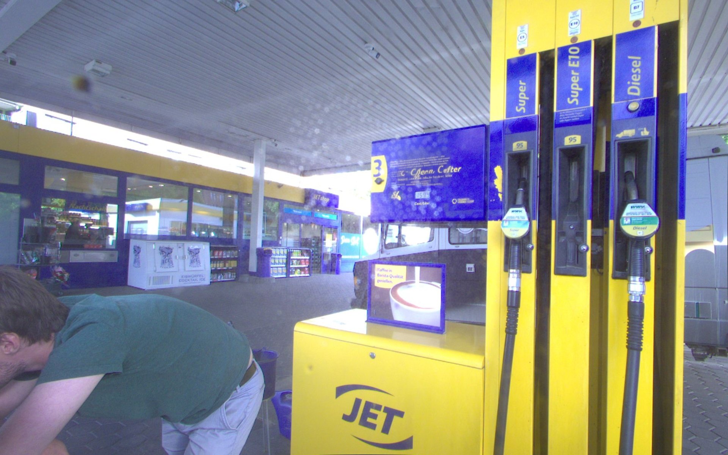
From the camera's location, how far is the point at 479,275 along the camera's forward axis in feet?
17.2

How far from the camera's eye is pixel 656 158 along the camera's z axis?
1.11m

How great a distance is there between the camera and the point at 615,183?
108 centimetres

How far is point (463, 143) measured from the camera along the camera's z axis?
4.18 ft

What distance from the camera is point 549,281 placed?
4748 millimetres

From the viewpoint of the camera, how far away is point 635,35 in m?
1.01

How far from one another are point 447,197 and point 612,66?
0.73m

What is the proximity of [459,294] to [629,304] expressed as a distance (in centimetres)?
203

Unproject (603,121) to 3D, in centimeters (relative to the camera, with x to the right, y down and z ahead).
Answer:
(79, -36, 123)

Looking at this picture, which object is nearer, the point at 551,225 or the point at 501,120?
the point at 501,120

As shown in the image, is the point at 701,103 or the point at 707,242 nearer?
the point at 707,242

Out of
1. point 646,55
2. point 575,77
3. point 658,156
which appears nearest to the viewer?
point 646,55

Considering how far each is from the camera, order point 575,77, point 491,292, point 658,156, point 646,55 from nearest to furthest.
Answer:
point 646,55 → point 658,156 → point 575,77 → point 491,292

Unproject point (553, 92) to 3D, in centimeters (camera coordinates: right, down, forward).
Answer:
(67, -48, 132)

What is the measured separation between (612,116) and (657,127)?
0.25 meters

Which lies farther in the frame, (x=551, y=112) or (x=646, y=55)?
(x=551, y=112)

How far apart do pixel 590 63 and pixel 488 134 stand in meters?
0.33

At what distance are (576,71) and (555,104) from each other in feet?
0.33

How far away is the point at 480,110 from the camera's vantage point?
1184mm

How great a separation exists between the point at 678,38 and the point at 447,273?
4.65 m

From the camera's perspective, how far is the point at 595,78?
4.08ft

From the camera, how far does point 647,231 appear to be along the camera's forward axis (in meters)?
1.07

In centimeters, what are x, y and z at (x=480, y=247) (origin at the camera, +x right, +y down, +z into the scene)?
(42, 4, 134)
